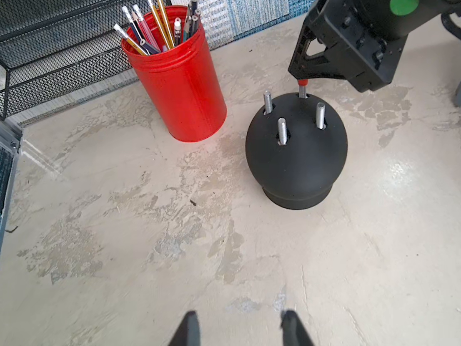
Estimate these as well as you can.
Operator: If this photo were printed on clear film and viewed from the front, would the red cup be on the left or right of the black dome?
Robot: left
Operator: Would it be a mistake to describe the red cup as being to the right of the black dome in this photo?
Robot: yes
